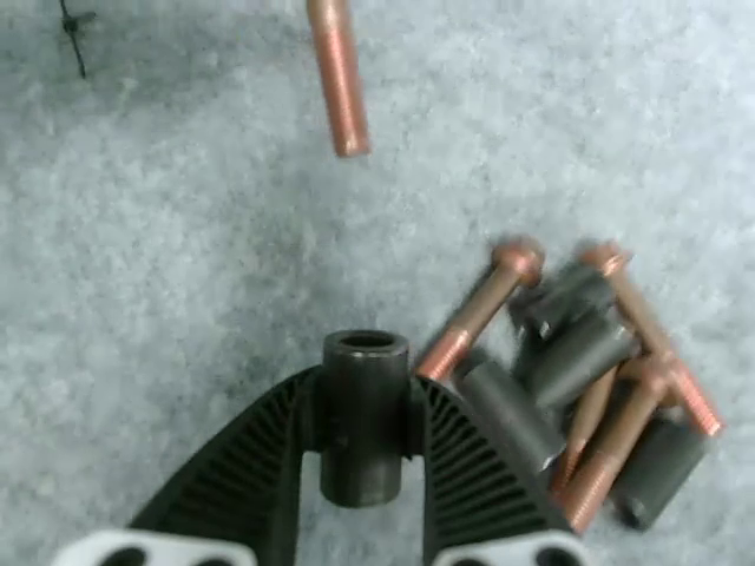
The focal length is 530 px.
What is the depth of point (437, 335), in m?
0.186
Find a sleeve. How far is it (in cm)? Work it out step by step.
Pixel: (363, 442)
Opposite edges: (353, 330), (373, 505)
Span in the image = √((373 - 353)² + (505 - 330)²) = 176 px
Actual span ≈ 3.8 cm
Depth = focal length · actual span / span in the image = 530 · 3.8 / 176 = 11.4 cm
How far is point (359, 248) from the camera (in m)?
0.199
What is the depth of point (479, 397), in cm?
16.4
